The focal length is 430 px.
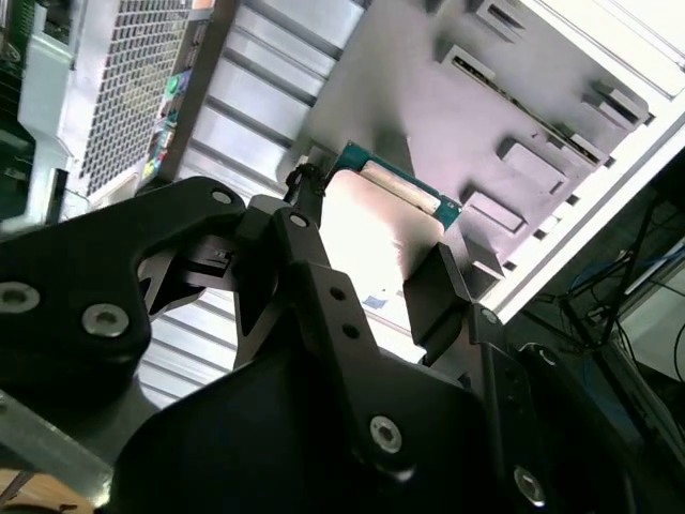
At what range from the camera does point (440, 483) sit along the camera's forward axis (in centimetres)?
6.6

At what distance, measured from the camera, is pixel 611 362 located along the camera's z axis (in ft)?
3.42

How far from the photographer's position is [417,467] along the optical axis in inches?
2.53

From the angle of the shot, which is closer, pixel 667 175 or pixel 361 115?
pixel 361 115

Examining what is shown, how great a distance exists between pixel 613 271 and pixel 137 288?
55.19 inches

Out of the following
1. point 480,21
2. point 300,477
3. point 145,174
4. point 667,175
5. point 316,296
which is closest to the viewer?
point 300,477

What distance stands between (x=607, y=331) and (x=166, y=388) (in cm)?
107.1

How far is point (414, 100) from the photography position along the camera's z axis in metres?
0.32

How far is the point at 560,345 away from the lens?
151.2cm

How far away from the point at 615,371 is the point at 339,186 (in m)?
1.15

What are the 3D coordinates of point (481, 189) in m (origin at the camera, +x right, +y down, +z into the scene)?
(0.117, -0.054, 0.355)

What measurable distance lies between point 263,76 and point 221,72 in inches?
1.30

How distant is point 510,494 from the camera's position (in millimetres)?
64

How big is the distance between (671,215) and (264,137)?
1.37 meters

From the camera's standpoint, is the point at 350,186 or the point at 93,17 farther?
the point at 93,17

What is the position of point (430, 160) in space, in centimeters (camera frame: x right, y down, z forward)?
(7.3, -7.6, 34.5)

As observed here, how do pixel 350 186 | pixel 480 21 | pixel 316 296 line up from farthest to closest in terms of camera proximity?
pixel 480 21 > pixel 350 186 > pixel 316 296

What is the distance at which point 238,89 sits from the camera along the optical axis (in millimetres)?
330

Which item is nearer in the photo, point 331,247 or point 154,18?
point 331,247

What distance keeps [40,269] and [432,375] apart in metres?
0.07

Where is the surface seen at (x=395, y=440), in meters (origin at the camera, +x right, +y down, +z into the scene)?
(0.008, 0.028, 0.064)

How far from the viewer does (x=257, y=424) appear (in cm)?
6.4

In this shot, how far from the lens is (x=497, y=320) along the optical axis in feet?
0.40
